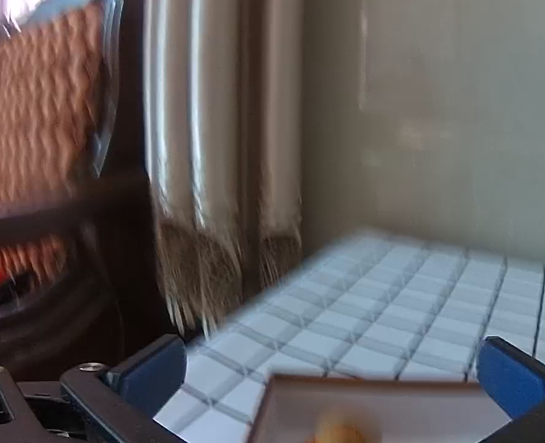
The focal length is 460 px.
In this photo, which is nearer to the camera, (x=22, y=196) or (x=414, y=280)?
(x=414, y=280)

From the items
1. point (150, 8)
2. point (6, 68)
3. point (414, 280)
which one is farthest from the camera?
point (6, 68)

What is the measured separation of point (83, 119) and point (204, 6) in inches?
11.04

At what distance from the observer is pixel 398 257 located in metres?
0.519

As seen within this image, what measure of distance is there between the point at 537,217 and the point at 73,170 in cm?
65.3

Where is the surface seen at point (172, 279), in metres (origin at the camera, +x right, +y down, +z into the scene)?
(-0.142, 0.080, 0.631)

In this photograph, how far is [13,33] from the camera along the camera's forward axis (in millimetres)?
933

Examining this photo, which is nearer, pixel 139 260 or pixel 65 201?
pixel 65 201

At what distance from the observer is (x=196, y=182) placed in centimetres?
56.4

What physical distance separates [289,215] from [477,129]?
0.880ft

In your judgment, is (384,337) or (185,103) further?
(185,103)

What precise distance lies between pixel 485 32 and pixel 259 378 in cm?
45.6

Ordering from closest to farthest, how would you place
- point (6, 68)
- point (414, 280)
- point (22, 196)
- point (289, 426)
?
point (289, 426) < point (414, 280) < point (22, 196) < point (6, 68)

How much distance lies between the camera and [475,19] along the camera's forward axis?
472mm

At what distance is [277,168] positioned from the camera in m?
0.584

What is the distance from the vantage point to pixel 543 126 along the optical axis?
1.499 ft

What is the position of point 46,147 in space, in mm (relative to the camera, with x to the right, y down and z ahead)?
(-390, -126, 708)

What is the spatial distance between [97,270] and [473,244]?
0.537 m

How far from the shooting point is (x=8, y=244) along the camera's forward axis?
47.6cm

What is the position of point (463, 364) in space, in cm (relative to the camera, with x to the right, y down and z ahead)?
(14.4, 11.0, 31.5)

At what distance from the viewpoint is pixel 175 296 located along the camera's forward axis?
25.07 inches

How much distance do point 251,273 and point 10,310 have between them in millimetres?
364

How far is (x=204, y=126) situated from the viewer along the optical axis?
54.1cm
